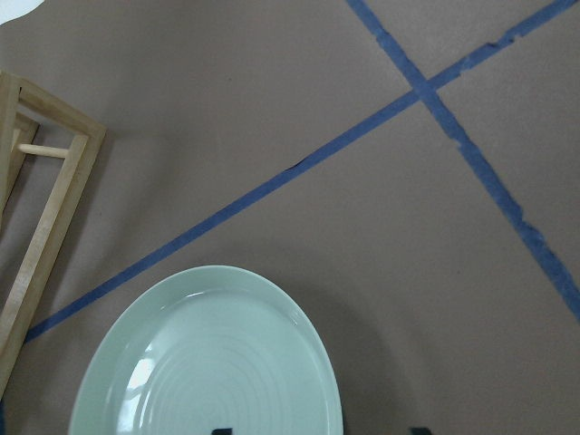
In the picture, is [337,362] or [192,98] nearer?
[337,362]

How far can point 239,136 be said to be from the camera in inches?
12.76

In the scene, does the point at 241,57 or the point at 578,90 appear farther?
the point at 241,57

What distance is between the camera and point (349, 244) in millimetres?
264

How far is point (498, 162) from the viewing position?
0.242m

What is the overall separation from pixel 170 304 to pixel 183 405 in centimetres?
6.7

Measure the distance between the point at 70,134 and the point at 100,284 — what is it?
0.162 meters

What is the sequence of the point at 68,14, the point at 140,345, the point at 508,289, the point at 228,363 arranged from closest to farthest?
1. the point at 508,289
2. the point at 228,363
3. the point at 140,345
4. the point at 68,14

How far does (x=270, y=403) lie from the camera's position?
9.94 inches

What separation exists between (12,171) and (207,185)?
236 mm

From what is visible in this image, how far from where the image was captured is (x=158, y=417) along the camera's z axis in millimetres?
279

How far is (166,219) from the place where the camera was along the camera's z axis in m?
0.330

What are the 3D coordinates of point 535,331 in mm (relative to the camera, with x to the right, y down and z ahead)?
(124, 57, 212)

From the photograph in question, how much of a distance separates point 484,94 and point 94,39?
1.275 ft

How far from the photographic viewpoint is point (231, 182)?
315 millimetres

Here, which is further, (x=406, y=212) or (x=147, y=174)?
(x=147, y=174)

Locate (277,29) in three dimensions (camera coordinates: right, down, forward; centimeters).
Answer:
(-1.0, -15.3, 33.9)

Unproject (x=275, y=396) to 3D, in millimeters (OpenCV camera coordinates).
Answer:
(-9, 106, 253)

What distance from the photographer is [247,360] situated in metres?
0.266

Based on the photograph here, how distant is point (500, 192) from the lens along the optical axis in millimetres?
237

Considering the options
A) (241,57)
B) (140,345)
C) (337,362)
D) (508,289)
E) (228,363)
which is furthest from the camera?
(241,57)

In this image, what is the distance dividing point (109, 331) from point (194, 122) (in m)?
0.177

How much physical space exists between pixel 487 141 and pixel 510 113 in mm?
21
